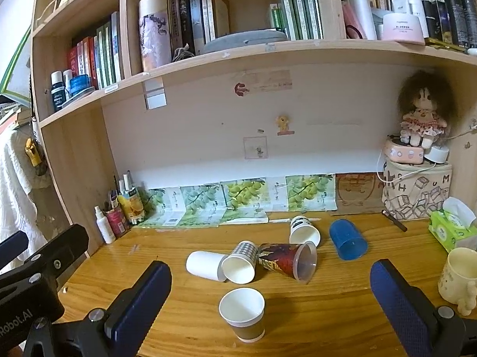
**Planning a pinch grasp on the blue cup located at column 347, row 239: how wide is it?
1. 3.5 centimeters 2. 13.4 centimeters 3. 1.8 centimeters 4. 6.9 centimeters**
4. 6.9 centimeters

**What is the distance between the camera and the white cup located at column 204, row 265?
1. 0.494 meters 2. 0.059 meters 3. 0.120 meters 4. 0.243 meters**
1. 0.494 meters

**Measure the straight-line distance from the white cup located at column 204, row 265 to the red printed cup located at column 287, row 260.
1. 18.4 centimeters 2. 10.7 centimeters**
1. 18.4 centimeters

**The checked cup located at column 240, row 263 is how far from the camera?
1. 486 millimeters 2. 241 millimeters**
1. 486 millimeters

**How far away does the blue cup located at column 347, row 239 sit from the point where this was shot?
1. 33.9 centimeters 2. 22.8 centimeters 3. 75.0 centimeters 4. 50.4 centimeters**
4. 50.4 centimeters

